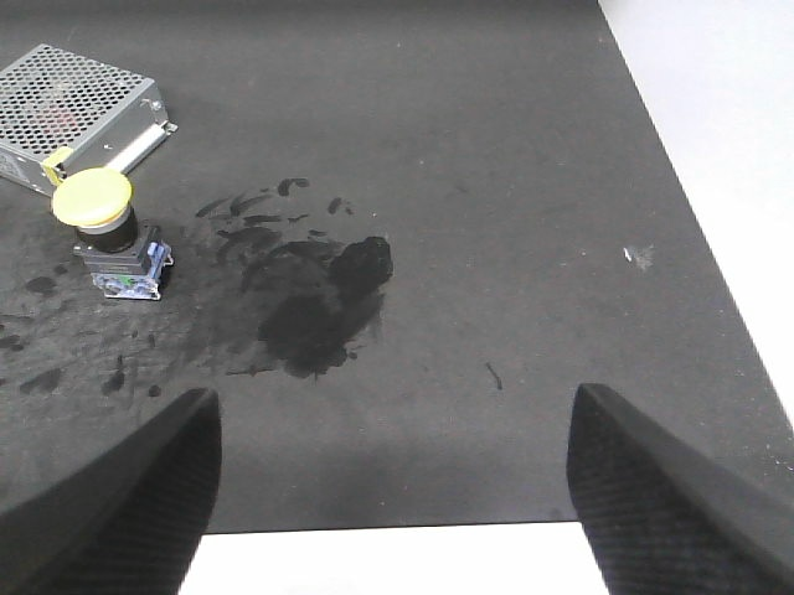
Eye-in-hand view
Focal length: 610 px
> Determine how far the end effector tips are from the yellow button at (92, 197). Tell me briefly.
0.259 m, roughly.
